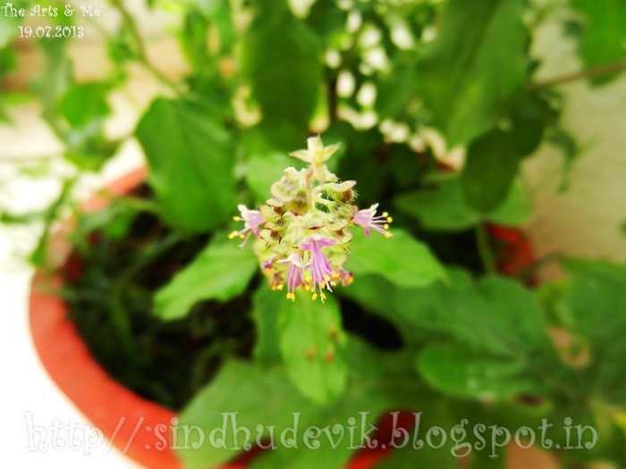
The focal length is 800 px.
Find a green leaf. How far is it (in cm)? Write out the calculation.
Location: (486, 340)
Edges: (402, 303), (565, 381)
Size in pixels = sqrt((565 - 402)^2 + (381 - 303)^2) = 181 px
Actual size: about 4.7 cm
Distance = focal length * actual size / size in pixels = 800 * 4.7 / 181 = 20.8 cm
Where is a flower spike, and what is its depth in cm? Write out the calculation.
Location: (308, 225)
Edges: (288, 298), (333, 145)
Size in pixels = sqrt((333 - 288)^2 + (298 - 145)^2) = 159 px
Actual size: about 2.7 cm
Distance = focal length * actual size / size in pixels = 800 * 2.7 / 159 = 13.6 cm
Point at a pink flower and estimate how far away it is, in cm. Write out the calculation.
Location: (318, 263)
Edges: (315, 234), (323, 300)
Size in pixels = sqrt((323 - 315)^2 + (300 - 234)^2) = 66 px
Actual size: about 1.2 cm
Distance = focal length * actual size / size in pixels = 800 * 1.2 / 66 = 14.5 cm
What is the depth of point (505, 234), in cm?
25.4
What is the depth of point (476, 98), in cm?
18.1
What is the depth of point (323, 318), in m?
0.17
